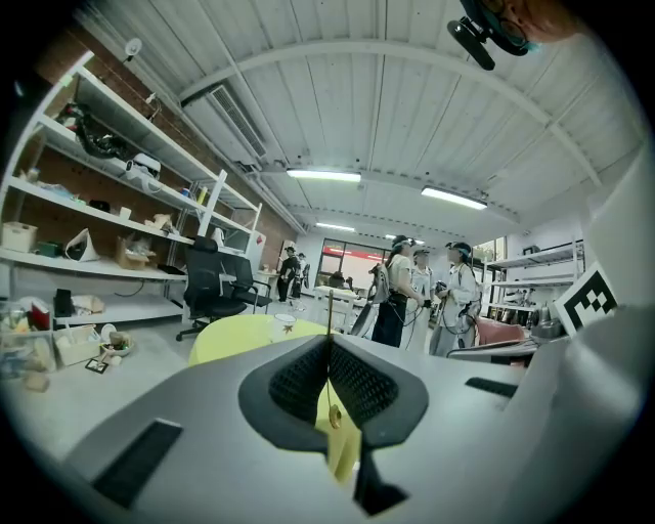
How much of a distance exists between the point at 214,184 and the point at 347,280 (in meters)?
4.609

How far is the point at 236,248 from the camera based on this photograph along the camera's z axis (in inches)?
109.45

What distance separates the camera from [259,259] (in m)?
3.215

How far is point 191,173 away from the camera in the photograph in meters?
1.541

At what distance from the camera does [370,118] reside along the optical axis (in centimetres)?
159.1

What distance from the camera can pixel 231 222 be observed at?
2174mm

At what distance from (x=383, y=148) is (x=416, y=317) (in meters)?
2.563

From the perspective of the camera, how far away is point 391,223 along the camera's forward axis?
4.613 metres

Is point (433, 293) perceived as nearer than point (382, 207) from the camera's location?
Yes

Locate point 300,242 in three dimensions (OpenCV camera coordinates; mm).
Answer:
(-1002, -652, 5634)

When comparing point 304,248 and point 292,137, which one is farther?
point 304,248

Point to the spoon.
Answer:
(330, 311)

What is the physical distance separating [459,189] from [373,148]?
6.339ft

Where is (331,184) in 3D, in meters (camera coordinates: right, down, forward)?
(0.079, -1.752, 3.419)

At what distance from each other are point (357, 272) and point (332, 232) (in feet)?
5.466

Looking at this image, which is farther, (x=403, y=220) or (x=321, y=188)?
(x=403, y=220)

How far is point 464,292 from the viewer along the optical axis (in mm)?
1362

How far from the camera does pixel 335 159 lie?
2541 millimetres
